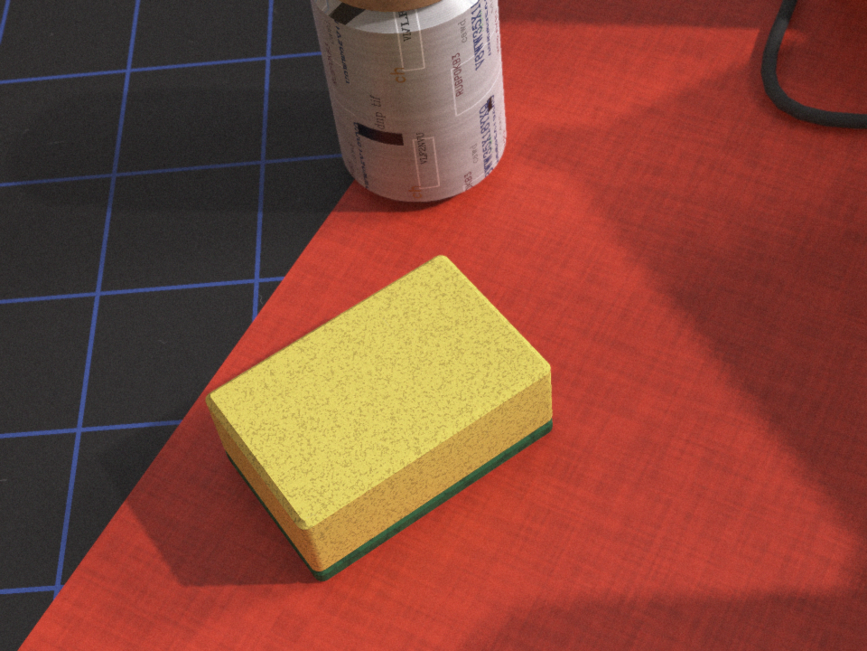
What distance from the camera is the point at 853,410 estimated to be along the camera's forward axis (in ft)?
1.501

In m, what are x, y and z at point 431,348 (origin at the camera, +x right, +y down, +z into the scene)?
(-0.001, 0.007, 0.441)

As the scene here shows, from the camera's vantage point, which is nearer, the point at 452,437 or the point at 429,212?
the point at 452,437

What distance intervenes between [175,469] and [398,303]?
94mm

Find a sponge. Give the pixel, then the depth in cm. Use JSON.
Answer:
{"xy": [383, 414], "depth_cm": 42.8}

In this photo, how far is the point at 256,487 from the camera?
44.4 centimetres

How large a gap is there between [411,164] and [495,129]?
0.035m

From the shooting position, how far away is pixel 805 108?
53.1cm

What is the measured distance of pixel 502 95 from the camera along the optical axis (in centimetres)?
51.4

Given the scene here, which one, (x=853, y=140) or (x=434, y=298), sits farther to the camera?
(x=853, y=140)

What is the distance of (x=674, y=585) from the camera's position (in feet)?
1.399

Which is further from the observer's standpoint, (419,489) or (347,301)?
(347,301)

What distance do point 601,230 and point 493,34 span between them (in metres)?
0.082

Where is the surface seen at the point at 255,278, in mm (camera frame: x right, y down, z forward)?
(-65, -17, 513)

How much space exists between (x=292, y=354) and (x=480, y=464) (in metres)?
0.070

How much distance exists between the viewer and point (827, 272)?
49.1 centimetres

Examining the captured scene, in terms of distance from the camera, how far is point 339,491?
414mm

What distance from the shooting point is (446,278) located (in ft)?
1.501
